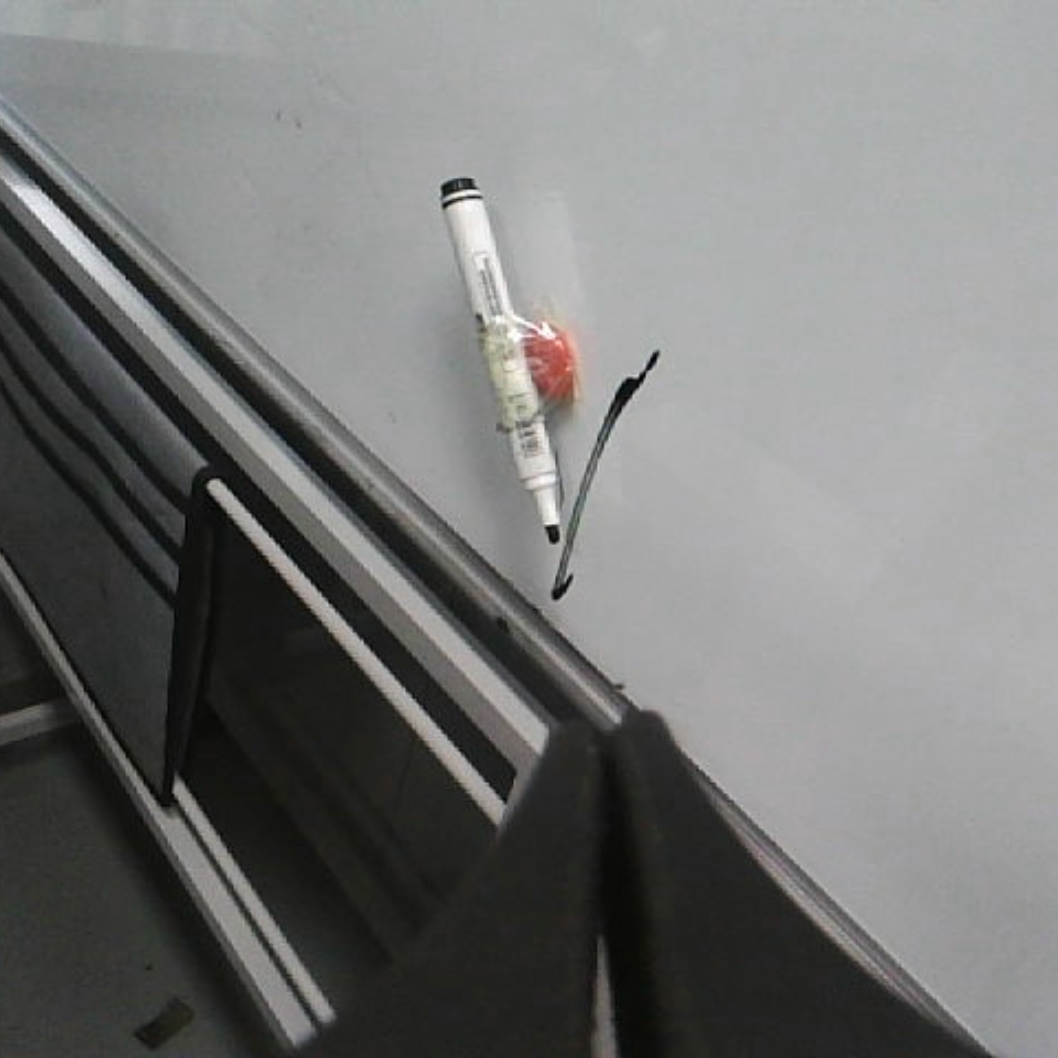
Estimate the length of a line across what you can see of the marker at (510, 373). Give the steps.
True size ~ 13.4 cm
Opposite edges: (457, 179), (556, 540)
Size in the image = sqrt((556 - 457)**2 + (540 - 179)**2) = 374 px
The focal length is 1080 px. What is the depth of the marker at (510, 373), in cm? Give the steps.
Distance from the camera = focal length * true size / size in the image = 1080 * 13.4 / 374 = 38.7 cm
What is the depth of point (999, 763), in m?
0.30
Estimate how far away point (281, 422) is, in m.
0.56
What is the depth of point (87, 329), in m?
0.71
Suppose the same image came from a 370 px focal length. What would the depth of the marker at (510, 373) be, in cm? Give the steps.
Distance from the camera = focal length * true size / size in the image = 370 * 13.4 / 374 = 13.3 cm
